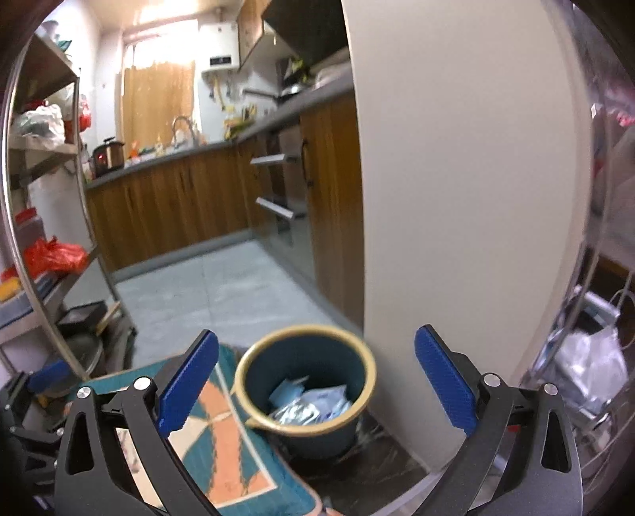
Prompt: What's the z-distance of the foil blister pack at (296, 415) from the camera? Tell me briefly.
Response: Looks like 0.46 m.

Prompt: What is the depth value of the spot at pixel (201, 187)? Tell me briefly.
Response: Looks like 1.52 m.

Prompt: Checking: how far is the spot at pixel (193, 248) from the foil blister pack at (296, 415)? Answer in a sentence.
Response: That's roughly 1.54 m.

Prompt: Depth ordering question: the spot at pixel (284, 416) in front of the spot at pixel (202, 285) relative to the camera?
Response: yes

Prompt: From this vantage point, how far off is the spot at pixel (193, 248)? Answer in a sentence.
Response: It's roughly 1.64 m from the lens.

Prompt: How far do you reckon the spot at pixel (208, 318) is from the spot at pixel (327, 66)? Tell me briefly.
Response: 1.63 m or so.

